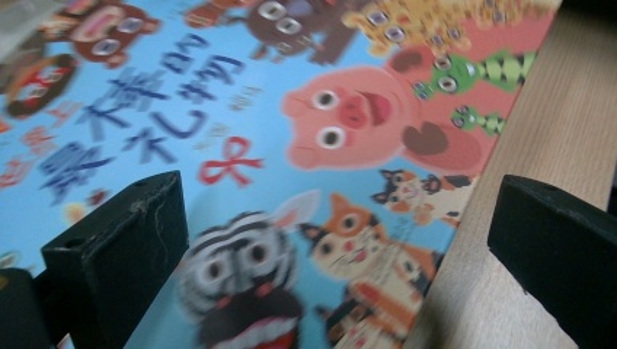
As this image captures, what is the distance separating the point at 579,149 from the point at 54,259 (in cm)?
19.6

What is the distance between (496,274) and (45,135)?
207 mm

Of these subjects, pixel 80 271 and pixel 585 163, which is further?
pixel 585 163

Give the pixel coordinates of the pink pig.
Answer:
(349,118)

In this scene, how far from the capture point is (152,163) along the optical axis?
0.462 feet

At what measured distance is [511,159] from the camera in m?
0.148

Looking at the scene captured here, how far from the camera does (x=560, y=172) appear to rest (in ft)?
0.463

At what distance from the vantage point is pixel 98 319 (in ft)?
0.190

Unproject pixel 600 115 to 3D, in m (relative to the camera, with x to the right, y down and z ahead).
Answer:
(0.146, -0.030, 0.157)

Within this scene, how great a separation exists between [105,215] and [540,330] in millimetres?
136

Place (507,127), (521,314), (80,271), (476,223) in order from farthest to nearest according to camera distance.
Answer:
(507,127)
(476,223)
(521,314)
(80,271)

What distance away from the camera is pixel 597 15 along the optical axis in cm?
20.1

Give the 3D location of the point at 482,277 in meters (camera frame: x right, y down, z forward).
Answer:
(0.066, 0.039, 0.119)

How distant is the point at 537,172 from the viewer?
14.2 cm

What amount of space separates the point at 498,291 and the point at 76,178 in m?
0.174

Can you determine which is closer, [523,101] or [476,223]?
[476,223]

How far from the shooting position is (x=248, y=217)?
0.370ft

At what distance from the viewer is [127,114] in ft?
0.500
